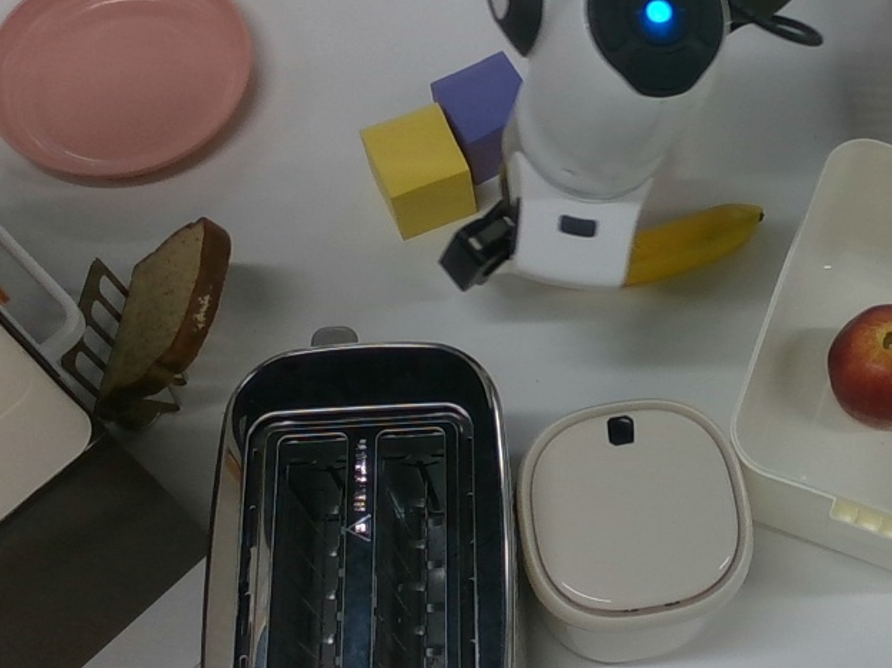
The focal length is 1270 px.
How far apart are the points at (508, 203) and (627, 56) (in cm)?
21.9
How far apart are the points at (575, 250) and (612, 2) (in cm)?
16.7
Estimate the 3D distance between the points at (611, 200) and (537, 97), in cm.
8.7
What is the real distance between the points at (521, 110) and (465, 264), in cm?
15.5
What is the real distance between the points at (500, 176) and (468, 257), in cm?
5.7
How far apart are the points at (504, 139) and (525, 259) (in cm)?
7.7
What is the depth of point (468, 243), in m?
0.793
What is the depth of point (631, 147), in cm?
63.4
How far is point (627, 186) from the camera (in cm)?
69.7
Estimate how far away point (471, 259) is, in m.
0.797
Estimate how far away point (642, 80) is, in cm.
58.6
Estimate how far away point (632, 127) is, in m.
0.613
